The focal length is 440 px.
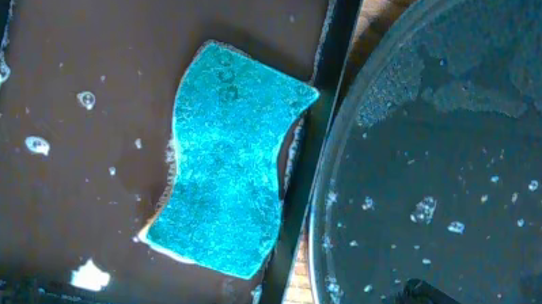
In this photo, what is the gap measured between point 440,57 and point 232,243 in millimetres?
167

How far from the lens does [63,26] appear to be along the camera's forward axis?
231 millimetres

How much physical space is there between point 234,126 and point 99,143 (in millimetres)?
79

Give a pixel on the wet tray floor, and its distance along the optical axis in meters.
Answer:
[68, 64], 0.234 meters

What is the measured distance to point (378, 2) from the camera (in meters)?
0.274

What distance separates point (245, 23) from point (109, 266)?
163mm

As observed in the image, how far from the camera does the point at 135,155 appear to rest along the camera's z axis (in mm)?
248

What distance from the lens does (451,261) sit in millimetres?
300

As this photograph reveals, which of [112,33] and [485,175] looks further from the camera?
[485,175]

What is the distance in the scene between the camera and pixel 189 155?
234 millimetres

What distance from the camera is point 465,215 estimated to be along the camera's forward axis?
298 mm

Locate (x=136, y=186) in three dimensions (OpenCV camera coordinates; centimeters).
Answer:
(-7.8, 2.0, 25.0)

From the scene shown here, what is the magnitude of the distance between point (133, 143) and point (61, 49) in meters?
0.066

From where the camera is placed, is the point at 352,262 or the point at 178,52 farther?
the point at 352,262

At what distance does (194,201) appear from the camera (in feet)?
0.782

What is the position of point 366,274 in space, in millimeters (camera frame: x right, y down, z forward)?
(59, 78, 288)

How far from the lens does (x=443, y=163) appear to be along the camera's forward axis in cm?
29.0
